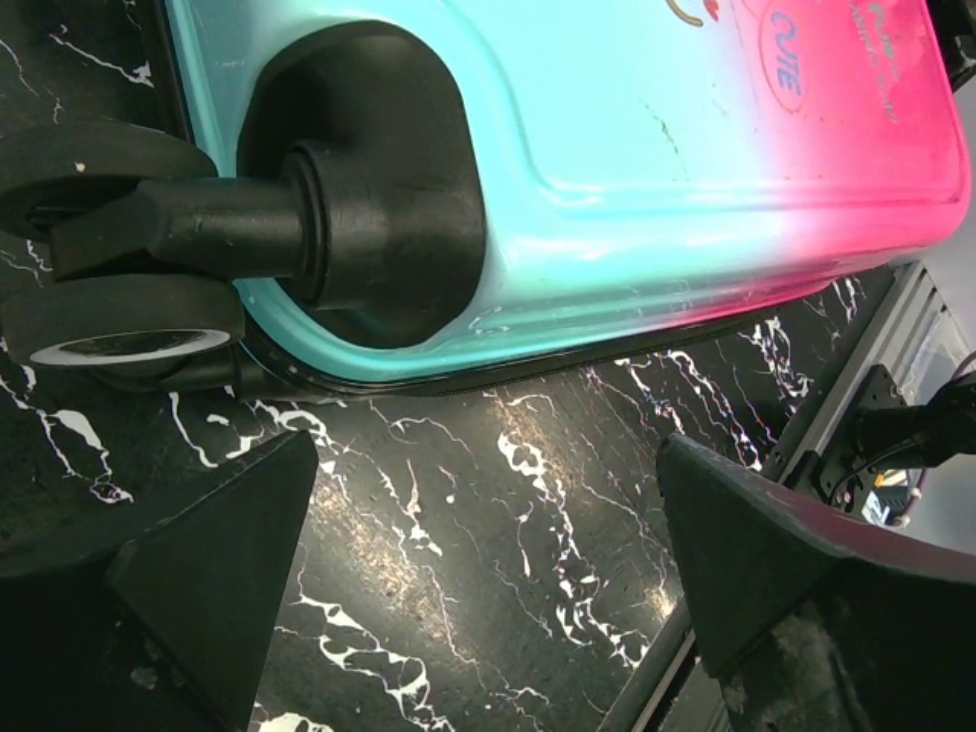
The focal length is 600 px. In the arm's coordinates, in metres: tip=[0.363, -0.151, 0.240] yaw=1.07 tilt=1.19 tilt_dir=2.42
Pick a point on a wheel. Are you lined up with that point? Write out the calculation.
Wheel: at (63, 171)
Spot straight below the gripper: (295, 493)
Error right in the image ~ -0.098 m
Error up in the image ~ 0.055 m
Image right, in the arm's axes = (cos(yaw), sin(yaw)) = (cos(1.07), sin(1.07)) = (0.480, 0.877)
Image up, in the arm's axes = (-sin(yaw), cos(yaw)) = (-0.877, 0.480)
Move = error right * image right + error up * image up = -0.098 * (0.480, 0.877) + 0.055 * (-0.877, 0.480) = (-0.095, -0.060) m
Goal = tip + move = (0.363, -0.151) + (-0.095, -0.060) = (0.268, -0.211) m
Length of the move = sqrt((-0.095)**2 + (-0.060)**2) = 0.112 m
Lined up (within 0.02 m)? 0.112 >= 0.02, so no
